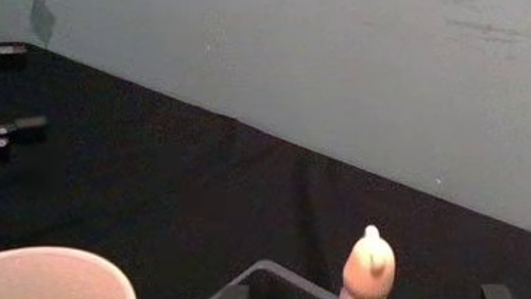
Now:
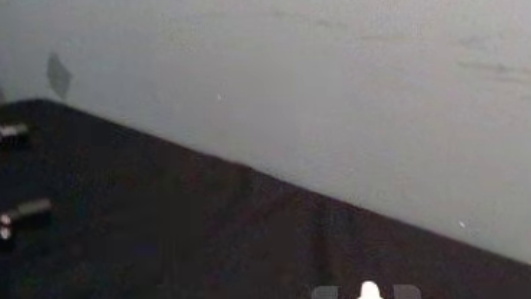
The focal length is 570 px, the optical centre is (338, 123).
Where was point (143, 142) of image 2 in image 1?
[127, 89]
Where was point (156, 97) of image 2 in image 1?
[144, 45]
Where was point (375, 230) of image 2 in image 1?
[355, 181]
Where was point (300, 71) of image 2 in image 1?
[293, 24]
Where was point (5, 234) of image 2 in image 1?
[2, 144]
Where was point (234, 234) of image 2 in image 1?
[218, 176]
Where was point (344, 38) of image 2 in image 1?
out of view
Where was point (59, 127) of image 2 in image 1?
[42, 70]
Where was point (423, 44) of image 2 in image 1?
[416, 1]
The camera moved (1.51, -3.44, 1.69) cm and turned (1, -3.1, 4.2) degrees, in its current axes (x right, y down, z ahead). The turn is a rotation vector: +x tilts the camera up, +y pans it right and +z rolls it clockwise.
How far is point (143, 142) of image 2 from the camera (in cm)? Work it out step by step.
In image 1: (127, 89)
Lens distortion: small
Corrected for the turn = (127, 89) rotated by (-1, 3.1, -4.2) degrees = (160, 114)
Shift in y = 114 - 142 = -28 px
Pixels from centre = 114 - 123 = -9 px
Depth = (focal length * move down - pixels from centre * move ahead) / shift = (570 * (-3.44) - (-9) * 1.69) / (-28) = (-1960.8 - (-15.21)) / (-28) = -1945.59 / (-28) = 69.5 cm
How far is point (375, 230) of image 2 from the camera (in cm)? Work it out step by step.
In image 1: (355, 181)
Lens distortion: small
Corrected for the turn = (355, 181) rotated by (-1, 3.1, -4.2) degrees = (391, 189)
Shift in y = 189 - 230 = -41 px
Pixels from centre = 189 - 123 = 66 px
Depth = (focal length * move down - pixels from centre * move ahead) / shift = (570 * (-3.44) - 66 * 1.69) / (-41) = (-1960.8 - 111.54) / (-41) = -2072.34 / (-41) = 50.5 cm
